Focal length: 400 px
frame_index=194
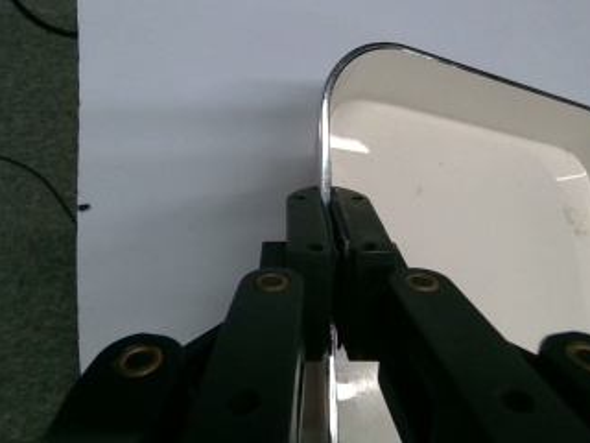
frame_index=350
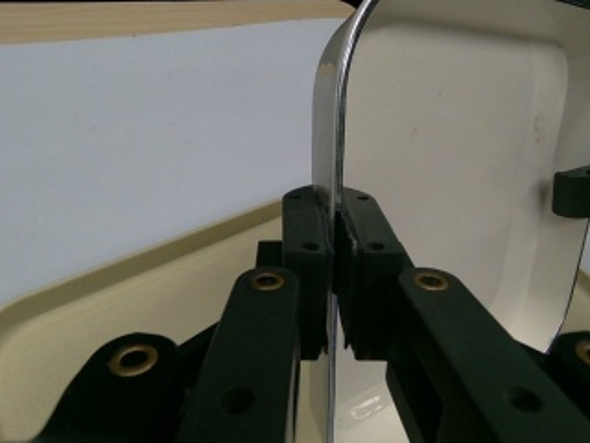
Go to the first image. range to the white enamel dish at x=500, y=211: 6.4 inches
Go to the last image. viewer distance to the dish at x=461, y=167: 6.5 inches
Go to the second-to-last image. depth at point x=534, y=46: 7.9 inches
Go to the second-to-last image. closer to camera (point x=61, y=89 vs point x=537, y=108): point x=537, y=108
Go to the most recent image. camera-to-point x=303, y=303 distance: 3.3 inches
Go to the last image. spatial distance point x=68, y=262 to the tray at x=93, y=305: 1.2 inches
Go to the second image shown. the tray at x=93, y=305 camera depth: 7.7 inches
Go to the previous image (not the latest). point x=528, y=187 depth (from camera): 6.7 inches
